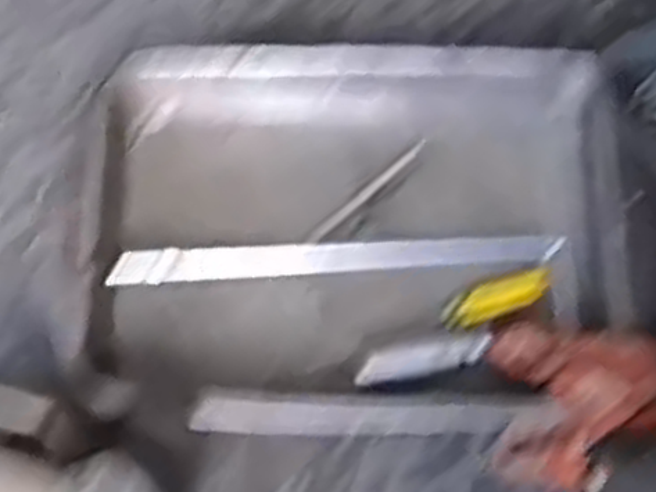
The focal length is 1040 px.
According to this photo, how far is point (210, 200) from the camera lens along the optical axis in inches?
28.22

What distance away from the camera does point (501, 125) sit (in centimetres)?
68.3

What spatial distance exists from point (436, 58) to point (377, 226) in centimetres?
11.7

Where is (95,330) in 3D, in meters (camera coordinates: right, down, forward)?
(-0.142, 0.052, 0.633)

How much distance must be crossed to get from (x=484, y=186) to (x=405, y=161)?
5.5cm

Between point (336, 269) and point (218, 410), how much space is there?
0.12 meters

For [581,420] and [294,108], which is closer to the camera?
[581,420]

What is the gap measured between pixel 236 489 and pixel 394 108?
0.872 ft

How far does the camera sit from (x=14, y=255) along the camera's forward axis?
67.8cm

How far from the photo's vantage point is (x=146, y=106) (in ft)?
2.28

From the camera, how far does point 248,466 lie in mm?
647

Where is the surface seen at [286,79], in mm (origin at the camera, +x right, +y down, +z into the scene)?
(-28, -111, 696)

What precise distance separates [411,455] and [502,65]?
0.26 meters

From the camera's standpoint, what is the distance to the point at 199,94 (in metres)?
0.70

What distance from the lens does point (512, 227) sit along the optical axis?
27.03 inches

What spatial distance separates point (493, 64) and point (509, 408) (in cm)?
23.0

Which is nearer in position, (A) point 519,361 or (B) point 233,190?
(A) point 519,361

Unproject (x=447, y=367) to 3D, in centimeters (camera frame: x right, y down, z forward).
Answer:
(7.3, 7.4, 63.5)

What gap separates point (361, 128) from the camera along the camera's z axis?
0.70 meters

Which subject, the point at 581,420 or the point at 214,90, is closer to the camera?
the point at 581,420

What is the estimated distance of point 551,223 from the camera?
0.68 m
